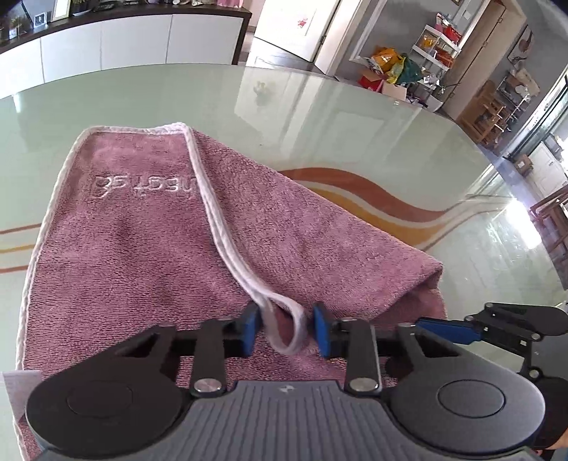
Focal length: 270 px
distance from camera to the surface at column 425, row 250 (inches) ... 10.6
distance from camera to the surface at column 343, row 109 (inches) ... 16.2
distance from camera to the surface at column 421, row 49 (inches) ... 66.8
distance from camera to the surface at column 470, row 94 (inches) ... 92.3
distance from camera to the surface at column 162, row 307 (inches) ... 5.5
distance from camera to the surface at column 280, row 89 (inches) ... 15.3
